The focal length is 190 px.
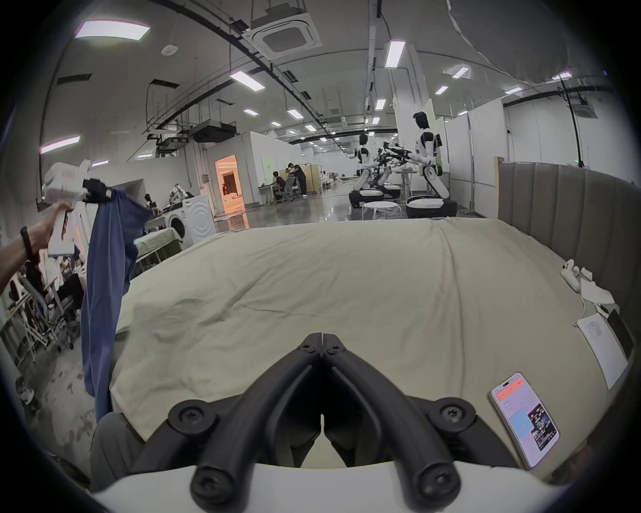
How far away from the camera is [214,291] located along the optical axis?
0.502m

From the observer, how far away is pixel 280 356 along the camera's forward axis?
10.90 inches

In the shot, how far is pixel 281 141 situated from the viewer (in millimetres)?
7313

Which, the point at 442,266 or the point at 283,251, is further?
the point at 283,251

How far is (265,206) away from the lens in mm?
7000

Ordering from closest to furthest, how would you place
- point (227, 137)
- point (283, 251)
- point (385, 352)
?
point (385, 352) < point (283, 251) < point (227, 137)

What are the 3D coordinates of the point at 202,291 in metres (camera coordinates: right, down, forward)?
(-0.358, 0.107, 0.503)

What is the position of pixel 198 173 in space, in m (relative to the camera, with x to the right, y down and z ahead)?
(-5.023, -3.426, 6.290)

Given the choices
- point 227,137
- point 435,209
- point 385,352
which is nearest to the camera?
point 385,352

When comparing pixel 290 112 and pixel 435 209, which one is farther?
pixel 290 112

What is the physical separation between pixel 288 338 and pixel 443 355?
0.260m

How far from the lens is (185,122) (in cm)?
492.4

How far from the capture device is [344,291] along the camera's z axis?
0.432 meters

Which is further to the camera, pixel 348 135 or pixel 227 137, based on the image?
pixel 348 135

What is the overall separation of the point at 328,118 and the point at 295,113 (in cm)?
159.4

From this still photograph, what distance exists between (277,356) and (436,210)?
249.8 cm

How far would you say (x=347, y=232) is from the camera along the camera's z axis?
859 millimetres

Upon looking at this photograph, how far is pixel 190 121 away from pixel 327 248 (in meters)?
8.613

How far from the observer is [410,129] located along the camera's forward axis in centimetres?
455.8

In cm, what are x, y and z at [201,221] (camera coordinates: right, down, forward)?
(-183.1, -53.7, 252.5)

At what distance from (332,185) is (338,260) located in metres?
7.573

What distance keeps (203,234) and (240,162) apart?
17.988 feet

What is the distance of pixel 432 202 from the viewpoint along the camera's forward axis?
7.010 feet
